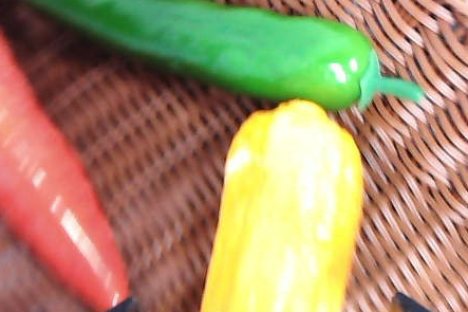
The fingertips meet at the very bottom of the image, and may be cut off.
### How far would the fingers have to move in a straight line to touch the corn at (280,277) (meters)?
approximately 0.021 m

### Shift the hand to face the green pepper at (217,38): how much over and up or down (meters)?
left by 0.019 m, up by 0.062 m

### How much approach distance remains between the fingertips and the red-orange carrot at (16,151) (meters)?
approximately 0.054 m

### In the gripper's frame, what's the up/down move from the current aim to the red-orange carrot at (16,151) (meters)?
up by 0.027 m

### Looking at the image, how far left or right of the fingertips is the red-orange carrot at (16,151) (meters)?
left by 0.086 m

